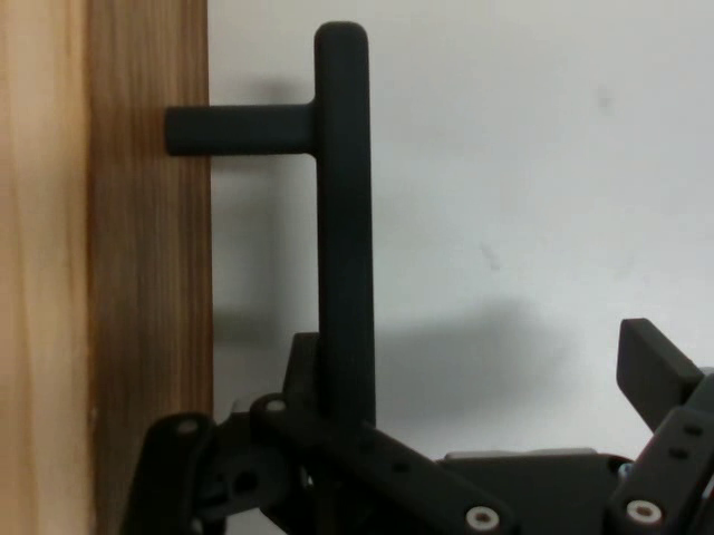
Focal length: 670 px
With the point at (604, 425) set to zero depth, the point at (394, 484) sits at -14.2 cm.
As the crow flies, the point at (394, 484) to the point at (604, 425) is 16.6 cm.
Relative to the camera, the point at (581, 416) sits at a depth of 24.5 cm.
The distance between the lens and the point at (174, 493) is 10.6 cm.
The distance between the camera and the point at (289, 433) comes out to 12.3 cm.
